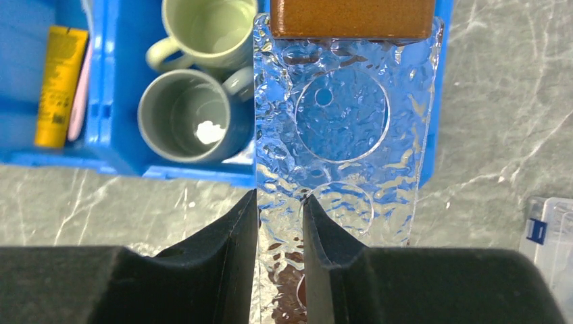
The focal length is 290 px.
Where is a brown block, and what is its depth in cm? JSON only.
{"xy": [376, 19], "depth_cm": 10.5}
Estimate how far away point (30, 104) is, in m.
0.345
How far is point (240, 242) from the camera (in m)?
0.088
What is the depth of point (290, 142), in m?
0.128
